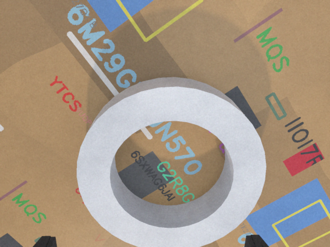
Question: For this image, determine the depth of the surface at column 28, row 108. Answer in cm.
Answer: 18.8

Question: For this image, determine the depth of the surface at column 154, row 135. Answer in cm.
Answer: 19.7

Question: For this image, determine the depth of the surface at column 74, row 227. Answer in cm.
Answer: 22.3

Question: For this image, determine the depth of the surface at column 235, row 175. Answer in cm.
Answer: 18.2

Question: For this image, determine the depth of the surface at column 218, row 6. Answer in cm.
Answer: 16.9

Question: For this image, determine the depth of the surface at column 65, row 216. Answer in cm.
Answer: 21.9

